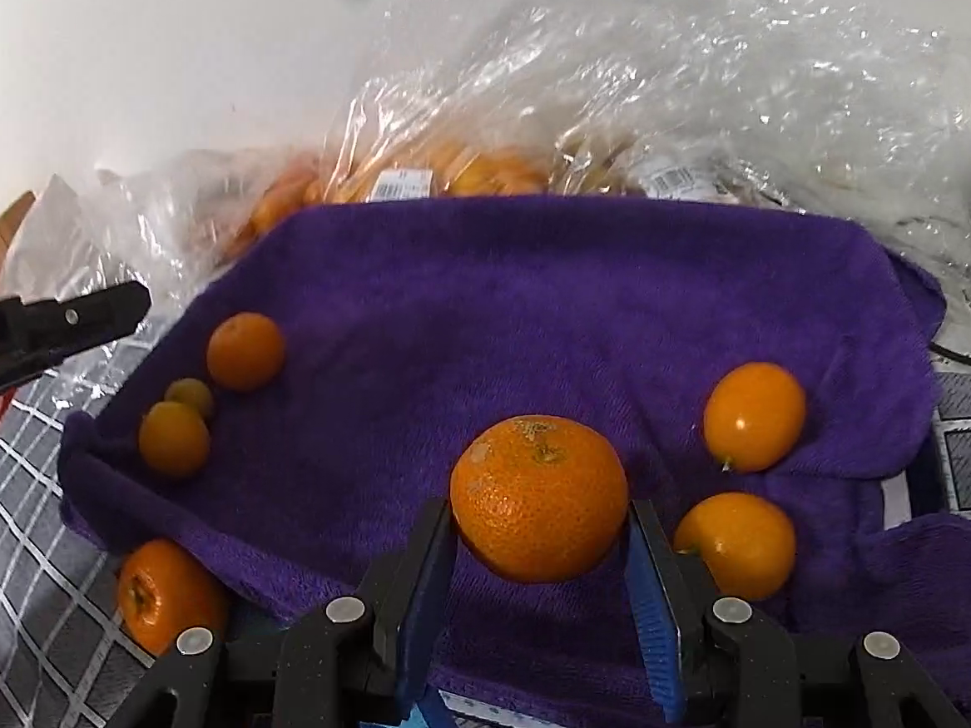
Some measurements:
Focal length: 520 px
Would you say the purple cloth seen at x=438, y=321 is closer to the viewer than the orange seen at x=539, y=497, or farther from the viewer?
Farther

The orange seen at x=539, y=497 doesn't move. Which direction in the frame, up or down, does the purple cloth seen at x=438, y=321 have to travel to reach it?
Down

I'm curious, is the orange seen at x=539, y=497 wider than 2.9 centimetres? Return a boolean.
True

